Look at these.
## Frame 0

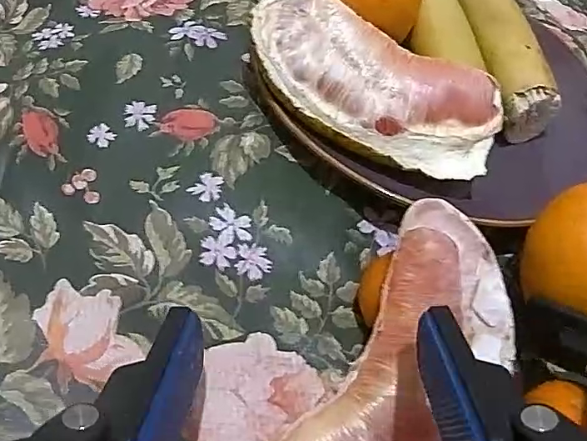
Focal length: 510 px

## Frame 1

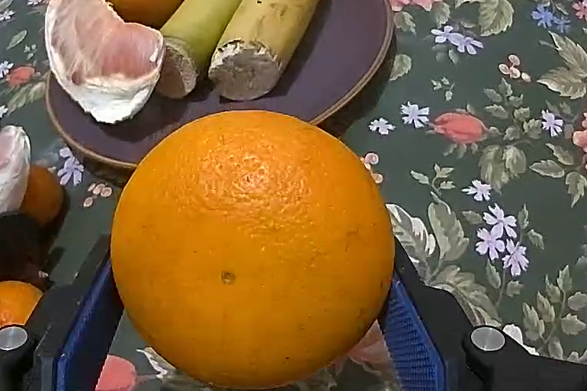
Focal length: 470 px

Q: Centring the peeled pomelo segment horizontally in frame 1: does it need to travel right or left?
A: Right.
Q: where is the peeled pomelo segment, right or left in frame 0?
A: Right.
